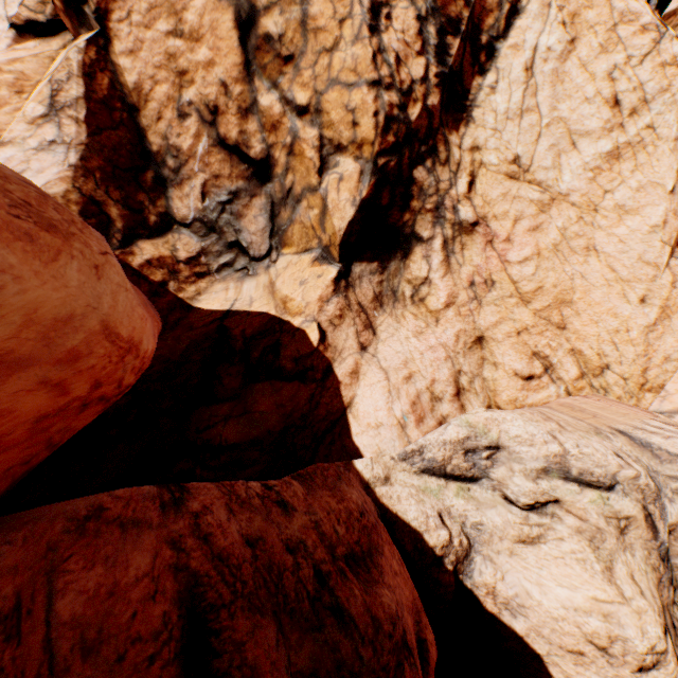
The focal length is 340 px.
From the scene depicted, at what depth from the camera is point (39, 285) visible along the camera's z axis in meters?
3.69

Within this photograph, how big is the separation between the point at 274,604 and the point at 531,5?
2009 centimetres

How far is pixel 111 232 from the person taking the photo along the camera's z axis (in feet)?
38.6

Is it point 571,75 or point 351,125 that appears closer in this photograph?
point 351,125

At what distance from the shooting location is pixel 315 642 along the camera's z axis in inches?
179

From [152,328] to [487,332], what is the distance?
35.0 ft

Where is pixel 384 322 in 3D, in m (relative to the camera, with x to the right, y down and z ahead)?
(1.70, -0.62, 12.84)

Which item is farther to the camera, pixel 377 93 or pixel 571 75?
pixel 571 75

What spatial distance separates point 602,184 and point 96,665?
18.7 metres

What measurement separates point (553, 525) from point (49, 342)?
10211 millimetres

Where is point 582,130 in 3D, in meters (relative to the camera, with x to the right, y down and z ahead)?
(9.60, -8.22, 13.38)

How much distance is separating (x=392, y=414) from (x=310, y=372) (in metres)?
2.77

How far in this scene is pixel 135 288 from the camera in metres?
6.25

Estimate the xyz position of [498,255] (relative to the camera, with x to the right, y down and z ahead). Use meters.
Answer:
(6.00, -3.13, 12.77)

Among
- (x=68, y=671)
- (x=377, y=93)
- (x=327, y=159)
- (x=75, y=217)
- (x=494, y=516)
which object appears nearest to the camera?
(x=68, y=671)

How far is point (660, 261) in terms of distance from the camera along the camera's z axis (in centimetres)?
1239

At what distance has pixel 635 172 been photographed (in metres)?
13.3

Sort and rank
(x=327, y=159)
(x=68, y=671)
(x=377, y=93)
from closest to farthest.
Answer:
(x=68, y=671), (x=377, y=93), (x=327, y=159)

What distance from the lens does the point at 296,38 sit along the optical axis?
1102cm

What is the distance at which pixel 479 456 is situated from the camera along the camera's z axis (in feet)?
28.4

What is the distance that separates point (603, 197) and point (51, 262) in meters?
17.1

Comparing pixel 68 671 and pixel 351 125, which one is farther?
pixel 351 125

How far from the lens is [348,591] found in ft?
16.2
